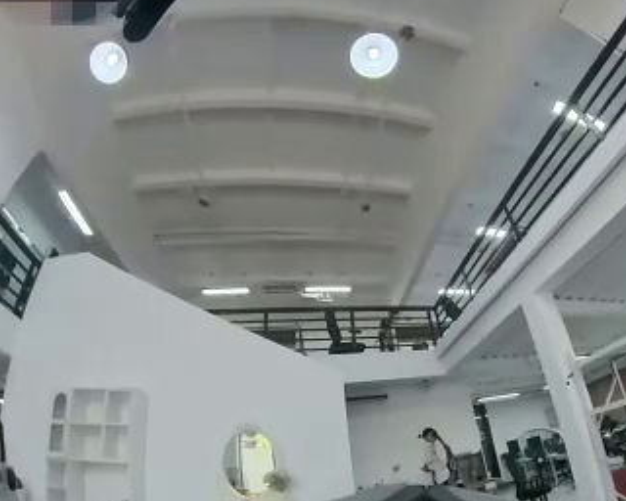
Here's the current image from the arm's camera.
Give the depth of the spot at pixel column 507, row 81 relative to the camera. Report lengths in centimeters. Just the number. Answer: 320.9
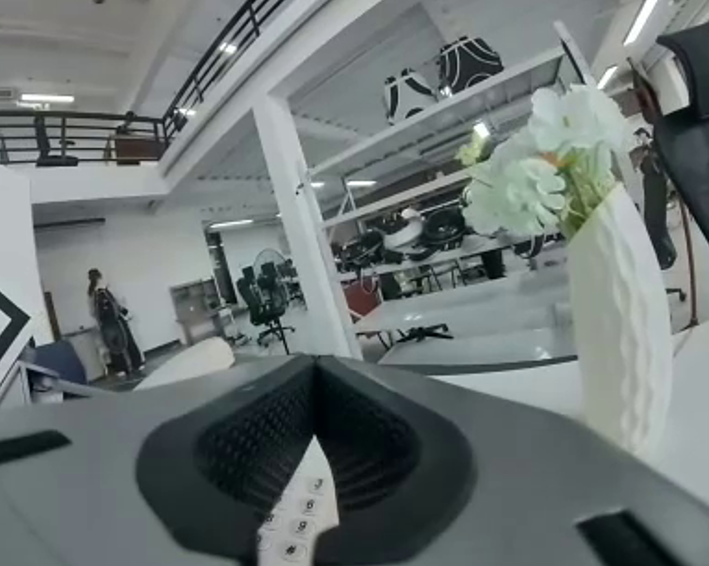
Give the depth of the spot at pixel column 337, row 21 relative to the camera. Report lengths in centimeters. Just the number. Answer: 136.8
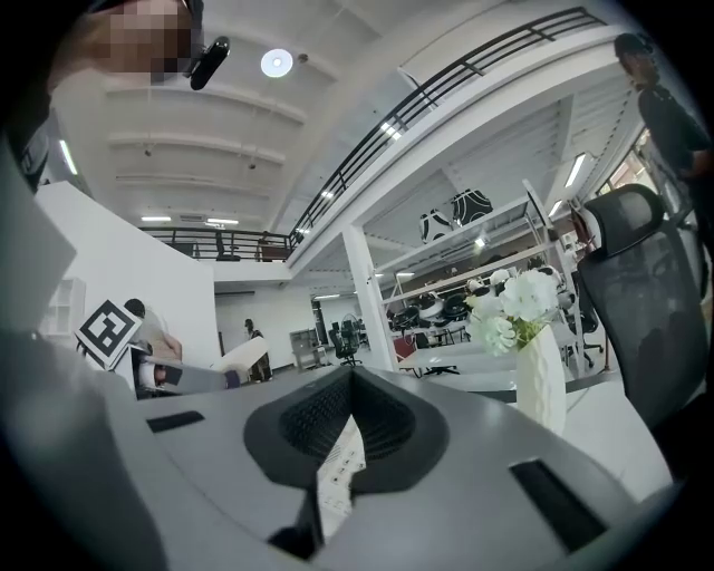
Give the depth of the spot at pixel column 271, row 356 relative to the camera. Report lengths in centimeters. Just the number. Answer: 438.7
